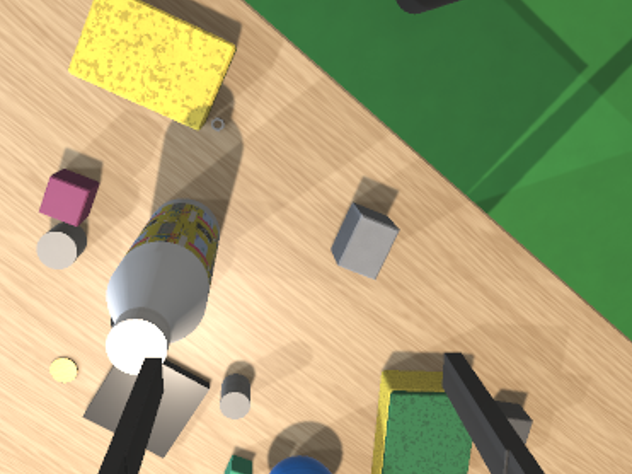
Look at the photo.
What is the distance between the cube at (68, 196) and the block at (363, 241), measured point to point in mm? A rough figure will do. Answer in a sentence.
Answer:
In the real scene, the cube at (68, 196) and the block at (363, 241) are separated by 223 mm, point to point.
What is the distance between the cylinder at (235, 396) and the tile at (172, 408), measured point to point in mm? A rough figure will do. Answer in a sentence.
Answer:
In the real scene, the cylinder at (235, 396) and the tile at (172, 408) are separated by 63 mm, point to point.
What is the distance between the cap at (62, 246) and the bottle at (162, 283), measured point to point in mm? A rough figure will do. Answer in a sentence.
Answer:
In the real scene, the cap at (62, 246) and the bottle at (162, 283) are separated by 156 mm, point to point.
What is the distance between the surface at (249, 140) and the sponge at (150, 57), measured point to point in mm? A rough figure will do. Answer in a sentence.
Answer:
In the real scene, the surface at (249, 140) and the sponge at (150, 57) are separated by 99 mm, point to point.
What is the distance between the surface at (268, 232) and the surface at (273, 98), measured point to point in mm? A rough figure will do. Answer in a sentence.
Answer:
In the real scene, the surface at (268, 232) and the surface at (273, 98) are separated by 110 mm, point to point.
What is the distance between the surface at (206, 236) and the surface at (201, 364), measured point to point in mm? A rough figure will do. Answer in a sentence.
Answer:
In the real scene, the surface at (206, 236) and the surface at (201, 364) are separated by 149 mm, point to point.
depth from camera for the block at (363, 241)
(Unit: mm) A rough figure will do. Answer in a sentence.
Answer:
The distance between the camera and the block at (363, 241) comes out to 400 mm.
